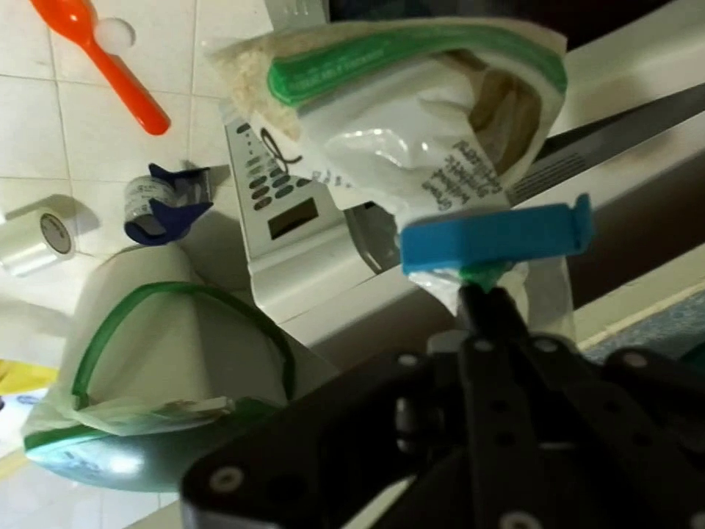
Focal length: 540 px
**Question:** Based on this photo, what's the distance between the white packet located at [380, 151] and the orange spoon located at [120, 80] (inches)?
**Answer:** roughly 16.1 inches

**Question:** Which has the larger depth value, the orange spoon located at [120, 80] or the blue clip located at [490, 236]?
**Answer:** The orange spoon sits farther back.

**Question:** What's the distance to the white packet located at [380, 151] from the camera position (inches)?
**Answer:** Close to 5.9 inches.

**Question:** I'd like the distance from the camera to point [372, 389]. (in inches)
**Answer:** About 4.3 inches from the camera.

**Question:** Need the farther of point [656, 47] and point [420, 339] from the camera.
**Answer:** My answer is point [420, 339].

